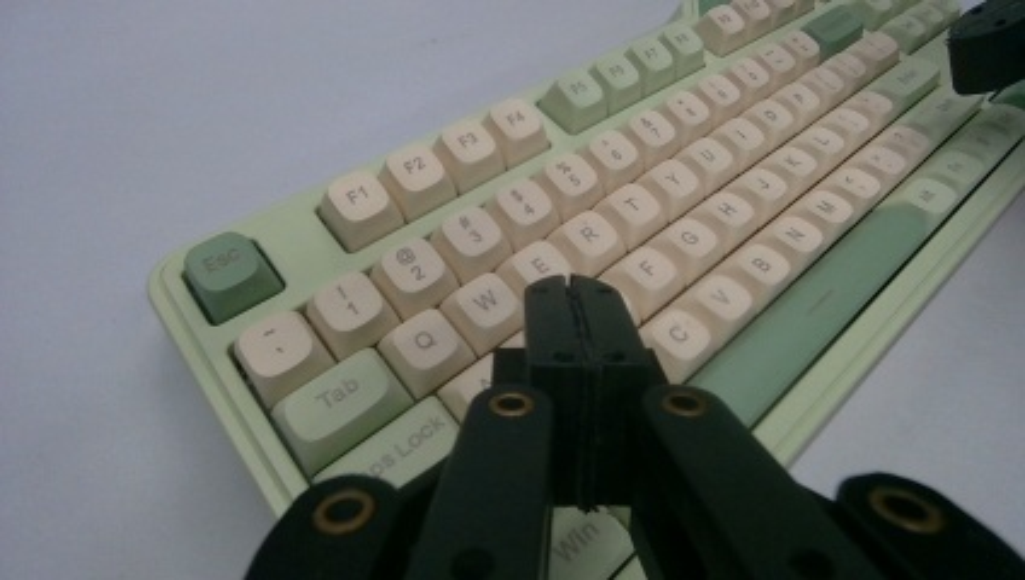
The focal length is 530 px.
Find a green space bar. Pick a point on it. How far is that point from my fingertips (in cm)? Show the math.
Where the fingertips would meet: at (557, 325), depth ≈ 11.4 cm
Green space bar: at (753, 370), depth ≈ 13.3 cm
Ahead = object depth − fingertip depth = 13.3 − 11.4 = 1.9 cm
Right of the fingertips ≈ 5.2 cm
Down from the fingertips ≈ 1.3 cm
Distance = √(ahead² + right² + down²) = √(1.9² + 5.2² + 1.3²) = 5.7 cm
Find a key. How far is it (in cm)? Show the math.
Pixel: (284, 356)
Edge pixels: (259, 325), (301, 385)
Size in pixels = √((301 − 259)² + (385 − 325)²) = 73 px
Physical size ≈ 1.7 cm
Depth = focal length × physical size ÷ size in pixels = 530 × 1.7 ÷ 73 = 12.3 cm
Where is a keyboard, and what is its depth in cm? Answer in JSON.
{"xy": [755, 170], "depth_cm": 17.5}
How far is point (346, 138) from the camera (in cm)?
21.4
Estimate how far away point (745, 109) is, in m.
0.196
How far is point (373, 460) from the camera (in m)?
0.112
